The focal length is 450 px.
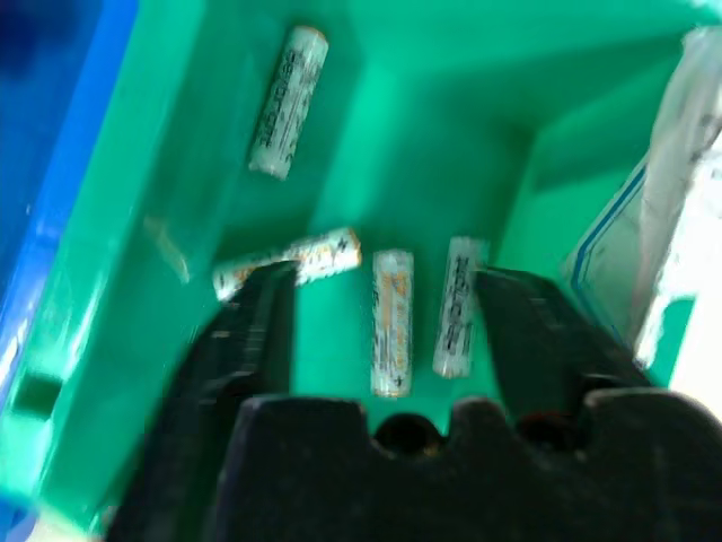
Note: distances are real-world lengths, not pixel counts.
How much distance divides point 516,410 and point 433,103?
0.12 m

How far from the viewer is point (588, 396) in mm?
65

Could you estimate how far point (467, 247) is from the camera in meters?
0.17

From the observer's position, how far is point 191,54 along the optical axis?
0.10m

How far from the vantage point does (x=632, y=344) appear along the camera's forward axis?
0.287 feet

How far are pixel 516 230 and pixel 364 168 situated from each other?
0.207 ft

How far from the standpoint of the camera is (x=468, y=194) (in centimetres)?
17.5

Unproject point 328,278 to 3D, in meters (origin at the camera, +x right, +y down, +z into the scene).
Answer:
(-0.010, 0.003, 0.171)

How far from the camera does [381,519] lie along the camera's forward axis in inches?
1.88

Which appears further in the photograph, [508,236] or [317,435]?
[508,236]

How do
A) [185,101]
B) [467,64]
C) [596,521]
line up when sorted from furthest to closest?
[467,64], [185,101], [596,521]

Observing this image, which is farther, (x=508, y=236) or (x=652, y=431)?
(x=508, y=236)

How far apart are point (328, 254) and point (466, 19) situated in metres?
0.09

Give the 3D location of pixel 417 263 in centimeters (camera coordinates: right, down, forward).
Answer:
(2.5, -0.3, 17.4)

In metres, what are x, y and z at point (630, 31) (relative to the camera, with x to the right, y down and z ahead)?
(0.069, -0.060, 0.110)

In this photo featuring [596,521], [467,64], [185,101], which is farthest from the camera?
[467,64]

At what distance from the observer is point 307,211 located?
0.17 m

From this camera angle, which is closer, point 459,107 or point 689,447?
point 689,447

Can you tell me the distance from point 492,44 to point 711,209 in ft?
0.25

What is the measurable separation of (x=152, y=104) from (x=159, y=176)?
1.5 centimetres

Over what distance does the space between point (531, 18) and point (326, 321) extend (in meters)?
0.12

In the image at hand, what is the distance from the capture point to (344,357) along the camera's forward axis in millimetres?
176

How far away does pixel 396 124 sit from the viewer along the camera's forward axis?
17.2 centimetres
